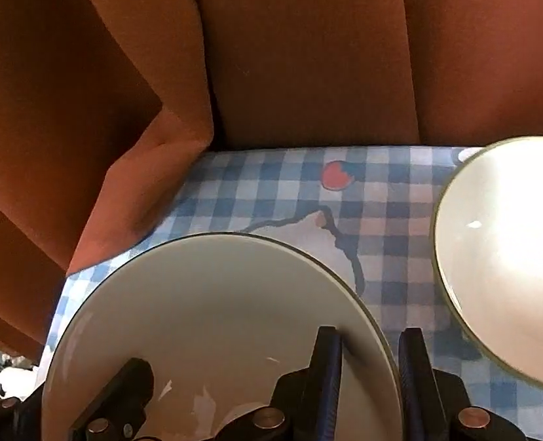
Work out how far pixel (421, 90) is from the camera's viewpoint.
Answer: 8.9 inches.
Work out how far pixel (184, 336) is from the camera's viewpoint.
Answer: 5.7 inches.
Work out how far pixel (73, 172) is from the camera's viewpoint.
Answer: 12.8 inches.
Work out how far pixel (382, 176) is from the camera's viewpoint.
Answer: 10.1 inches.
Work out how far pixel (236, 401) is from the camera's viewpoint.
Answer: 5.6 inches.
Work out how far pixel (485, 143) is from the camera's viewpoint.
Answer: 10.0 inches.
